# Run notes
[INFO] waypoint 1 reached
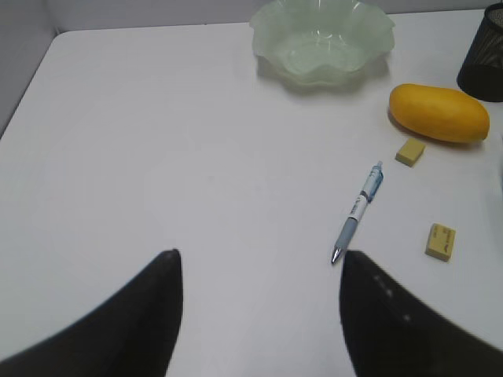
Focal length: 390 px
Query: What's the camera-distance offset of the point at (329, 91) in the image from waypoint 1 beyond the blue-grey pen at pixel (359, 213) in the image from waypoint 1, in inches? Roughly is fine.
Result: Close to 6 inches.
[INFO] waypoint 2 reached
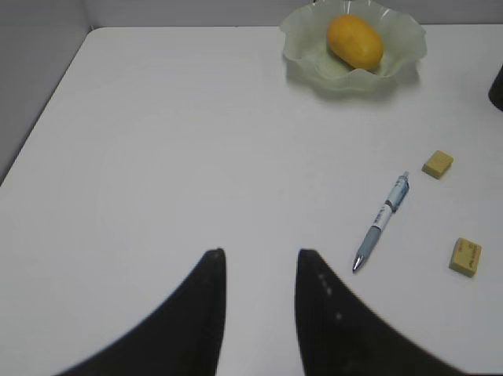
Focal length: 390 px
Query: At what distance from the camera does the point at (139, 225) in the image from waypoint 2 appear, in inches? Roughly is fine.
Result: Around 17 inches.
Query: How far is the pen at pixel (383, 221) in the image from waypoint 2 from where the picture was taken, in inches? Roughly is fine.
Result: It's roughly 16 inches from the lens.
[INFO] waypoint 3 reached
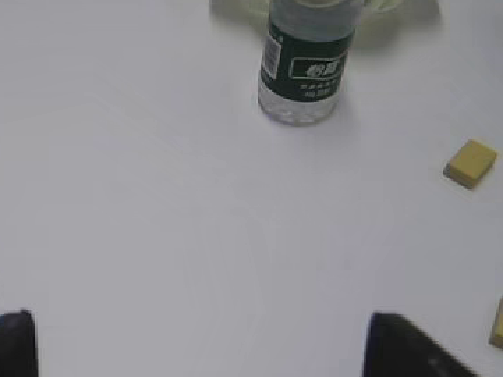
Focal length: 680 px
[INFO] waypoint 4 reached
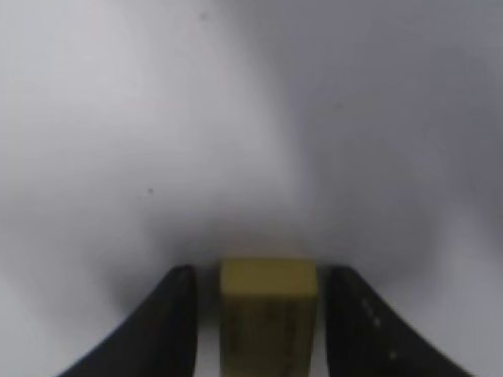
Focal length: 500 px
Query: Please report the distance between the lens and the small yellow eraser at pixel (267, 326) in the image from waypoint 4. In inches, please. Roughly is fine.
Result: I'd say 4 inches.
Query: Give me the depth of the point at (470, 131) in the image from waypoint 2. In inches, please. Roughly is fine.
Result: The point at (470, 131) in the image from waypoint 2 sits about 20 inches away.
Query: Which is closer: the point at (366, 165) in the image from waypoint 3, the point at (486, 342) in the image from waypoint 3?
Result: The closer one is the point at (486, 342) in the image from waypoint 3.
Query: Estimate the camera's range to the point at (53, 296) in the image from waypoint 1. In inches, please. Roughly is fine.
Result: About 15 inches from the camera.
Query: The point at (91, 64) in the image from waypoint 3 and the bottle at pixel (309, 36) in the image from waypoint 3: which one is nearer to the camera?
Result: The bottle at pixel (309, 36) in the image from waypoint 3, by the look of it.
